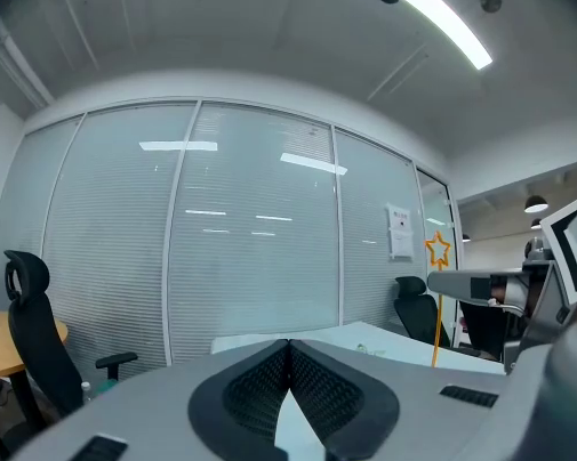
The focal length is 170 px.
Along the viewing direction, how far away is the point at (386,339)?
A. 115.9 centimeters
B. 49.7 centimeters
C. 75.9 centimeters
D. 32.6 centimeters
C
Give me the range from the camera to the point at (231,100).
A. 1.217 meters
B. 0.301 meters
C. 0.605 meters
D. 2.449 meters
A
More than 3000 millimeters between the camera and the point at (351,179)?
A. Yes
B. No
B
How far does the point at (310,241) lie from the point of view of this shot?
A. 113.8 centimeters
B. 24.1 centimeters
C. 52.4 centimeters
A
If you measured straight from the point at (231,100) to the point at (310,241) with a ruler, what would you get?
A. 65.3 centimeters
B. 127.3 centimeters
B
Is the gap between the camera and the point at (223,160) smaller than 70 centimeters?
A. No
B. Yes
A
